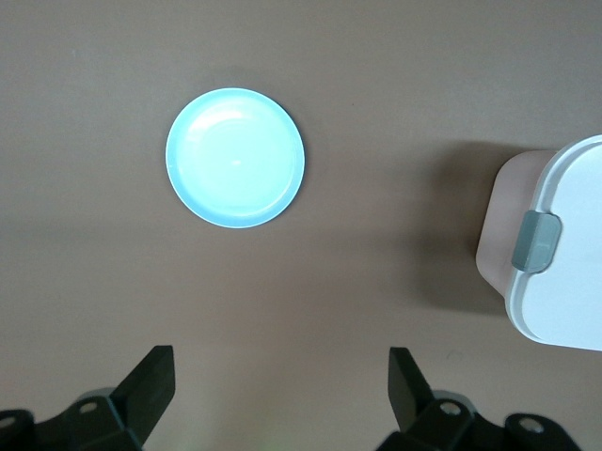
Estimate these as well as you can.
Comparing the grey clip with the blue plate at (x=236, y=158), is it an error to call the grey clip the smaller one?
No.
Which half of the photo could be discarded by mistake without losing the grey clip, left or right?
Left.
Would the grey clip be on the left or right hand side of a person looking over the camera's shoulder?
Right.
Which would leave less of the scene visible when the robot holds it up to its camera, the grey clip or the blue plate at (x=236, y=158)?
The blue plate.
